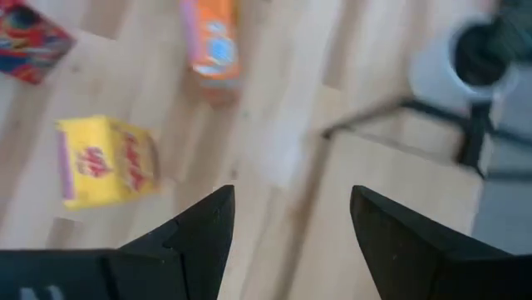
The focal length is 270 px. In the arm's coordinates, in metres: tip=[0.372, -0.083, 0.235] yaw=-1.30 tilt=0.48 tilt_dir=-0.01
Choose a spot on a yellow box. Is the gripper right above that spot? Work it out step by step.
Yellow box: at (109, 162)
Where the gripper would land: (248, 184)
Gap right in the image: about -0.123 m
Gap up in the image: about 0.018 m
Image right, in the arm's axes = (cos(yaw), sin(yaw)) = (cos(-1.30), sin(-1.30)) = (0.267, -0.964)
Image up, in the arm's axes = (-sin(yaw), cos(yaw)) = (0.964, 0.267)
Move = gap right * image right + gap up * image up = -0.123 * (0.267, -0.964) + 0.018 * (0.964, 0.267) = (-0.015, 0.123) m
Target = tip + move = (0.372, -0.083) + (-0.015, 0.123) = (0.357, 0.040) m
Distance to move = sqrt((-0.015)^2 + 0.123^2) = 0.124 m
Lined up (within 0.02 m)? 0.124 >= 0.02, so no
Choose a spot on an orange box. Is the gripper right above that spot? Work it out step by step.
Orange box: at (212, 45)
Where the gripper would land: (248, 184)
Gap right in the image: about -0.043 m
Gap up in the image: about 0.120 m
Image right, in the arm's axes = (cos(yaw), sin(yaw)) = (cos(-1.30), sin(-1.30)) = (0.267, -0.964)
Image up, in the arm's axes = (-sin(yaw), cos(yaw)) = (0.964, 0.267)
Move = gap right * image right + gap up * image up = -0.043 * (0.267, -0.964) + 0.120 * (0.964, 0.267) = (0.104, 0.073) m
Target = tip + move = (0.372, -0.083) + (0.104, 0.073) = (0.476, -0.010) m
Distance to move = sqrt(0.104^2 + 0.073^2) = 0.127 m
Lined up (within 0.02 m)? 0.127 >= 0.02, so no
